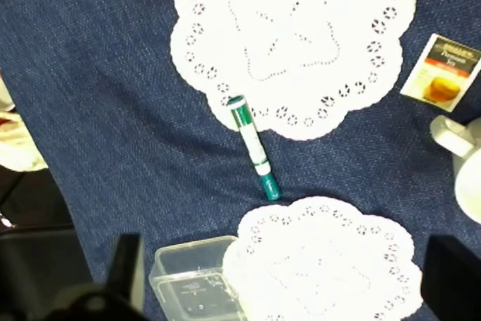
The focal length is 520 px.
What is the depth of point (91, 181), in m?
0.69
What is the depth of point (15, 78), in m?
0.65
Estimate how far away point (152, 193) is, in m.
0.68
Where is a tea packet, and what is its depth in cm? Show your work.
Position in the image: (445, 74)
Edges: (418, 59), (468, 87)
Size in pixels = √((468 - 418)² + (87 - 59)²) = 57 px
Actual size ≈ 5.8 cm
Distance = focal length · actual size / size in pixels = 520 · 5.8 / 57 = 52.9 cm
